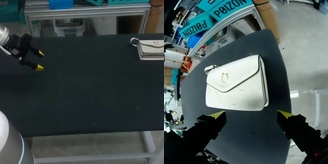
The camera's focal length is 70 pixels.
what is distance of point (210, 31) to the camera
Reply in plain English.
Maybe 51.0 centimetres.
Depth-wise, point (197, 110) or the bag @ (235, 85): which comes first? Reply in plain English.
I'd say the bag @ (235, 85).
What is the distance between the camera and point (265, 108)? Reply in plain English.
That's 18.6 centimetres.
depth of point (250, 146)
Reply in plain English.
About 18.4 centimetres.
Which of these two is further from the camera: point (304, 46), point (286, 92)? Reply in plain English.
point (304, 46)
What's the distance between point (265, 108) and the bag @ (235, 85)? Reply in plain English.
Roughly 10.1 centimetres in a straight line.
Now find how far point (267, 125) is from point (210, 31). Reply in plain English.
About 81.2 centimetres, straight-line.
